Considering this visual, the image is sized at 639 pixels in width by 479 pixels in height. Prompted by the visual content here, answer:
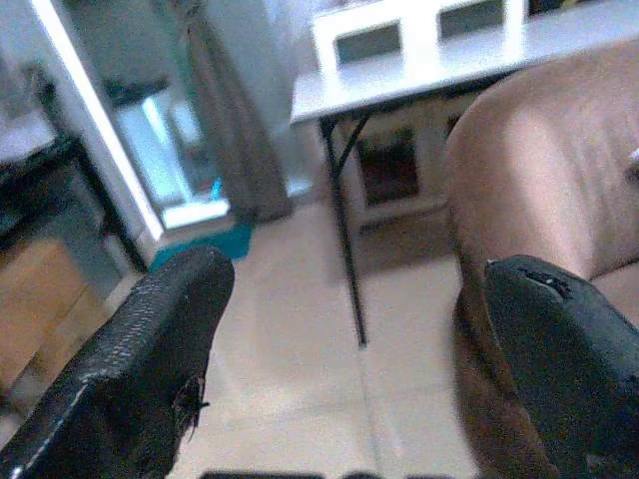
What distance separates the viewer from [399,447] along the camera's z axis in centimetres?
94.4

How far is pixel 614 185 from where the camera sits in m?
0.703

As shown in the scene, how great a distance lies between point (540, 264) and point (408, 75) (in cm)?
102.9

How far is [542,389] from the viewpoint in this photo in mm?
79

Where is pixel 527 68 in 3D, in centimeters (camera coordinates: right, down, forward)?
(42.2, -35.2, 84.0)

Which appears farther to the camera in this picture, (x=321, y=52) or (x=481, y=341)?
(x=321, y=52)

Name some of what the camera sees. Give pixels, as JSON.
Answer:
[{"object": "dark curtain", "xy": [215, 120]}]

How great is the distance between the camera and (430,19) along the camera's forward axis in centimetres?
138.1

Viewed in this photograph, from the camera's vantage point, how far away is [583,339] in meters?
0.065

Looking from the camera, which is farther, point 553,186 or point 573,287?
point 553,186

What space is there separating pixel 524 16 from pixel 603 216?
102.9cm

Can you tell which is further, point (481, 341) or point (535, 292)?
point (481, 341)

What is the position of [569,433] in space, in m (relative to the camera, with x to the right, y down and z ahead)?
(0.043, 0.034, 0.070)

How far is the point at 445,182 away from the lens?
0.637 metres

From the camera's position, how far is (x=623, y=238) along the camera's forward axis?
72.8 centimetres

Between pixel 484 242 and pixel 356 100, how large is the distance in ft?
1.611

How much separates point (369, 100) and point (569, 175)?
418 mm

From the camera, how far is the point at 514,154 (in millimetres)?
617
